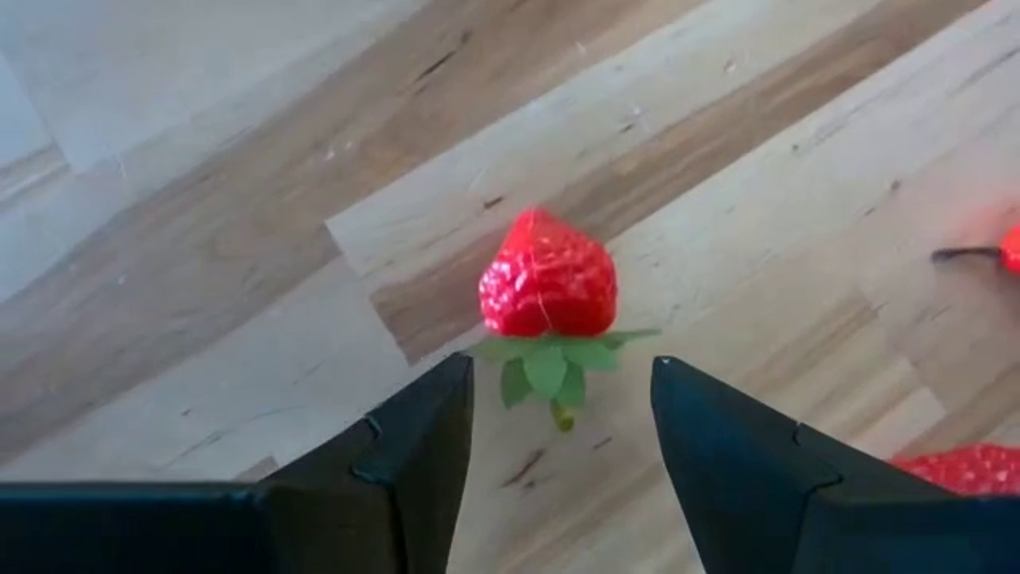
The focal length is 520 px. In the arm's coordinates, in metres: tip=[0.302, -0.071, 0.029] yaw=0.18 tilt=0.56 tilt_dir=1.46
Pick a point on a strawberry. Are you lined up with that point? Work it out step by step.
Strawberry: at (547, 275)
Going straight down, the gripper lands at: (537, 381)
Error right in the picture ≈ -0.003 m
Error up in the picture ≈ 0.022 m
Picture right, in the arm's axes = (cos(yaw), sin(yaw)) = (cos(0.18), sin(0.18)) = (0.984, 0.179)
Picture up, in the arm's axes = (-sin(yaw), cos(yaw)) = (-0.179, 0.984)
Move = error right · picture right + error up · picture up = -0.003 · (0.984, 0.179) + 0.022 · (-0.179, 0.984) = (-0.007, 0.021) m
New position = tip + move = (0.302, -0.071) + (-0.007, 0.021) = (0.295, -0.050) m
Length of the move = √((-0.007)² + 0.021²) = 0.022 m
Lined up (within 0.02 m)? 0.022 ≥ 0.02, so no
